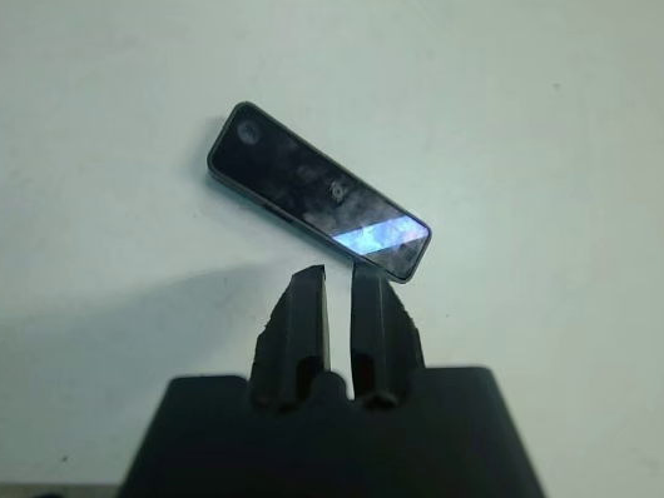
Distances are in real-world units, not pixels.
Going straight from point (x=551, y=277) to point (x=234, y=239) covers 17.1cm.
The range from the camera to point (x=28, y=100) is 12.6cm.
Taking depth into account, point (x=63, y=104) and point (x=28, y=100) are 1.0cm apart.
